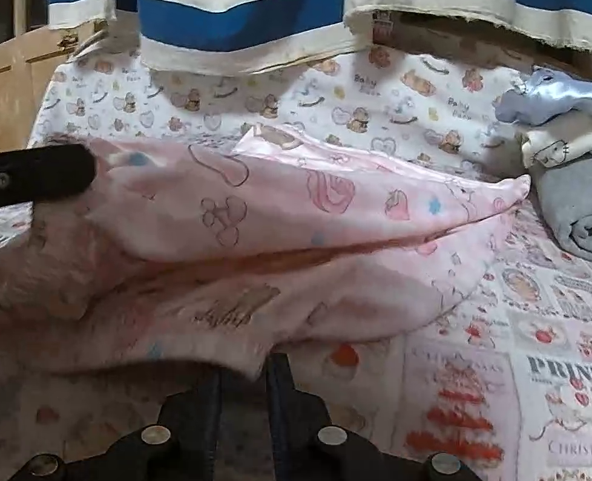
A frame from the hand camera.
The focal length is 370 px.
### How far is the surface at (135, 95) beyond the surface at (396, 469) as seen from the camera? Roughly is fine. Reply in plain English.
That's about 50cm.

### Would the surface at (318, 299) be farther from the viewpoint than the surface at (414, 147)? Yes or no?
No

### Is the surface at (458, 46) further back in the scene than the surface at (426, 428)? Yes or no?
Yes

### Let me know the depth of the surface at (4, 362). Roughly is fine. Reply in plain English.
The surface at (4, 362) sits about 12cm away.

